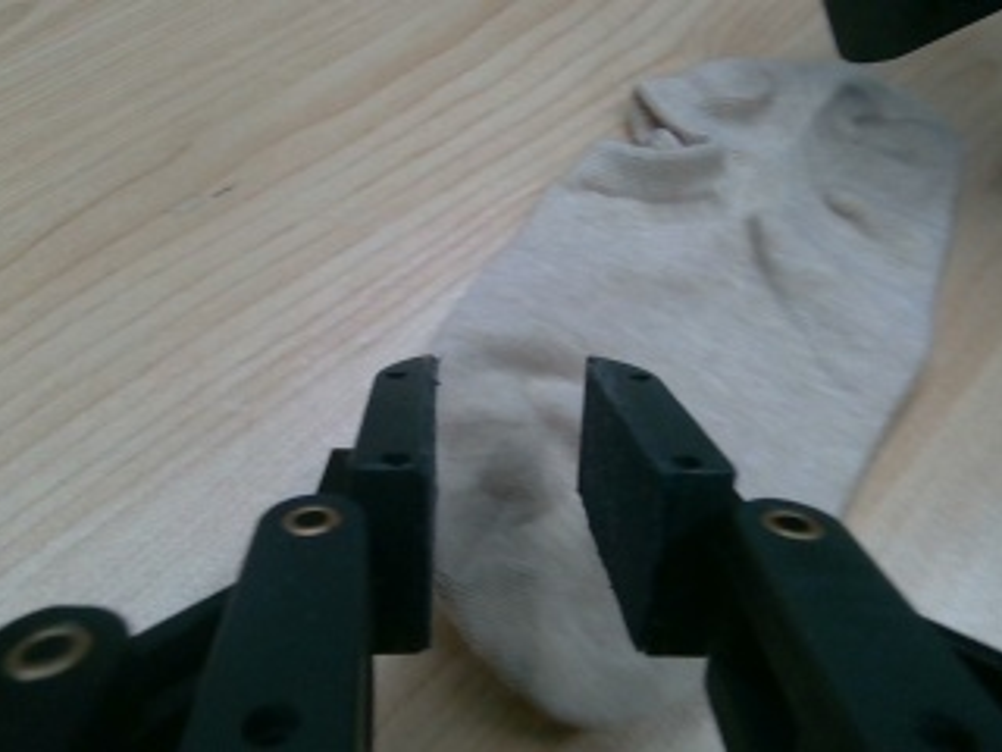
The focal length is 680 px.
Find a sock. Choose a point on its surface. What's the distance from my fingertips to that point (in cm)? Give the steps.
Where the fingertips would meet: at (502, 421), depth ≈ 11.4 cm
Sock: at (724, 258), depth ≈ 14.4 cm
Ahead = object depth − fingertip depth = 14.4 − 11.4 = 3.0 cm
Right of the fingertips ≈ 5.0 cm
Down from the fingertips ≈ -3.3 cm
Total distance = √(ahead² + right² + down²) = √(3.0² + 5.0² + (-3.3)²) = 6.7 cm
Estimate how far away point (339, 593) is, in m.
0.061
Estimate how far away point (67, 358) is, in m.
0.144
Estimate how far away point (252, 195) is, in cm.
16.9
